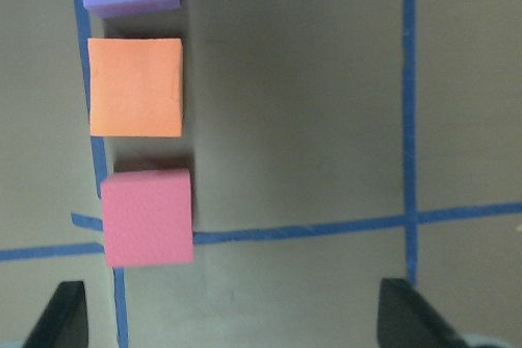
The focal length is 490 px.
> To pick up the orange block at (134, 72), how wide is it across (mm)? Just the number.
57
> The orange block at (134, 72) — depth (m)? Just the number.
0.307
